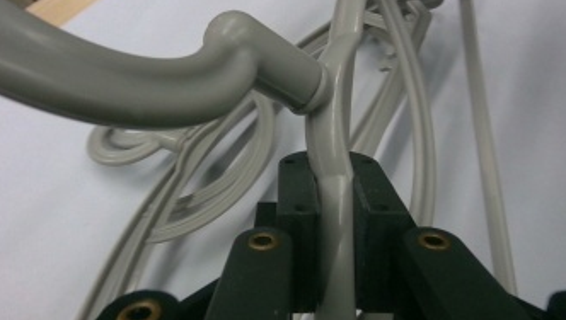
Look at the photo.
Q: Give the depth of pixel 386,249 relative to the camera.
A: The distance between the lens and pixel 386,249 is 7.8 cm.
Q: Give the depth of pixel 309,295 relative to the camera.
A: The distance between the lens and pixel 309,295 is 8.1 cm.
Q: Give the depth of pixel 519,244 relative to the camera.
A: The distance between the lens and pixel 519,244 is 20.4 cm.
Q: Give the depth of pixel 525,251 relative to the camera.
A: The distance between the lens and pixel 525,251 is 20.2 cm.
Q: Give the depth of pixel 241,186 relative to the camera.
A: The distance between the lens and pixel 241,186 is 23.0 cm.
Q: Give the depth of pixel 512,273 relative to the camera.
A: The distance between the lens and pixel 512,273 is 19.5 cm.
